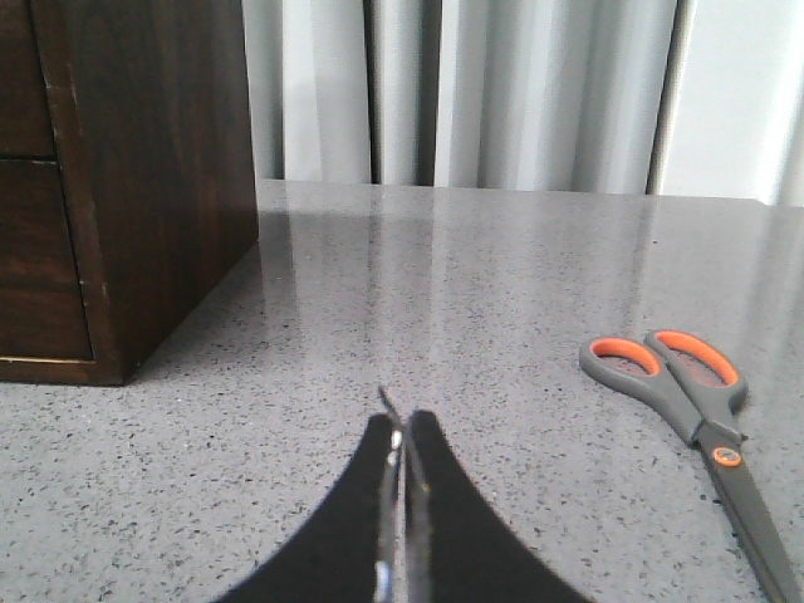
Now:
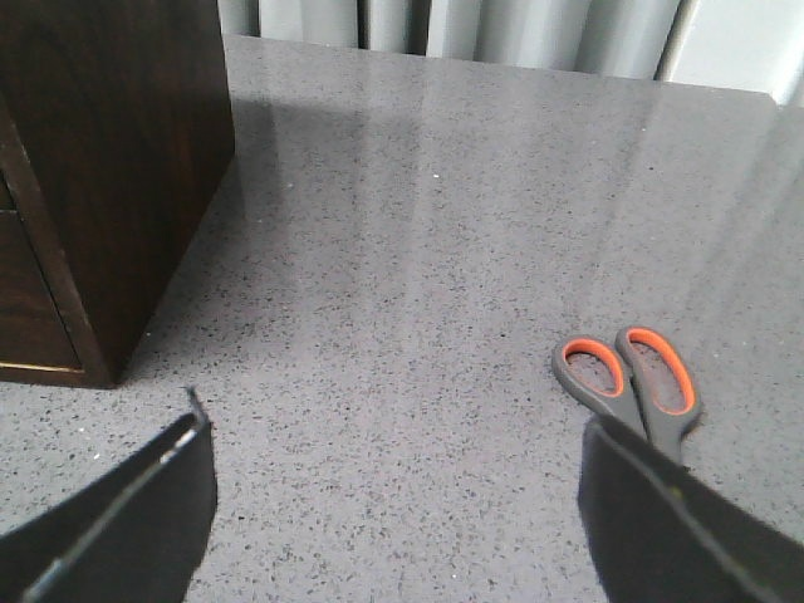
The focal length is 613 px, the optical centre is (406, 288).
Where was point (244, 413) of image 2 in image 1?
[256, 402]
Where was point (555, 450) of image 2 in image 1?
[595, 425]
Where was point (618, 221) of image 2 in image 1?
[630, 273]
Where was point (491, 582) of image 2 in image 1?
[538, 530]
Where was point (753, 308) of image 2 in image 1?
[782, 325]
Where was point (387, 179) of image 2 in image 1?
[401, 252]
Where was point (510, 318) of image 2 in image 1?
[532, 335]
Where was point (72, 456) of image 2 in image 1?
[69, 435]
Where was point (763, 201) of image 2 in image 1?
[770, 259]
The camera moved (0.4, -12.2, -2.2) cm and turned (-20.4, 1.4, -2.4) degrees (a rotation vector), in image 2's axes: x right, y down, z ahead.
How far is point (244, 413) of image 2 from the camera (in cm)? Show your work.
In image 1: (256, 402)
Lens distortion: small
With the camera's turn undone = (256, 402) rotated by (20.4, -1.4, 2.4) degrees = (240, 175)
Disparity in y = 175 - 413 = -238 px
Pixels from centre = 175 - 288 = -113 px
Depth = (focal length × move down - pixels from centre × move ahead) / disparity = (613 × (-12.2) - (-113) × (-2.2)) / (-238) = (-7478.6 - 248.6) / (-238) = -7727.2 / (-238) = 32.5 cm
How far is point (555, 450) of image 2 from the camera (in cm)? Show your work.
In image 1: (595, 425)
Lens distortion: small
With the camera's turn undone = (595, 425) rotated by (20.4, -1.4, 2.4) degrees = (574, 211)
Disparity in y = 211 - 450 = -239 px
Pixels from centre = 211 - 288 = -77 px
Depth = (focal length × move down - pixels from centre × move ahead) / disparity = (613 × (-12.2) - (-77) × (-2.2)) / (-239) = (-7478.6 - 169.4) / (-239) = -7648 / (-239) = 32.0 cm
